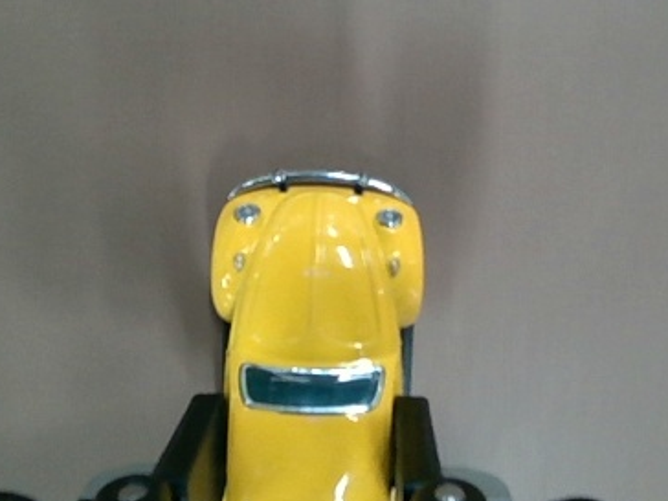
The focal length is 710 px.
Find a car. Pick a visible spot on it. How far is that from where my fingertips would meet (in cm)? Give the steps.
Where the fingertips would meet: at (313, 437), depth ≈ 16.4 cm
Car: at (316, 267), depth ≈ 14.2 cm
Ahead = object depth - fingertip depth = 14.2 - 16.4 = -2.2 cm
Right of the fingertips ≈ 0.2 cm
Down from the fingertips ≈ -4.2 cm
Straight-line distance = sqrt(ahead^2 + right^2 + down^2) = sqrt((-2.2)^2 + 0.2^2 + (-4.2)^2) = 4.7 cm
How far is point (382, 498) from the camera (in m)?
0.145
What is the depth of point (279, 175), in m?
0.156
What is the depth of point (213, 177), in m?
0.166
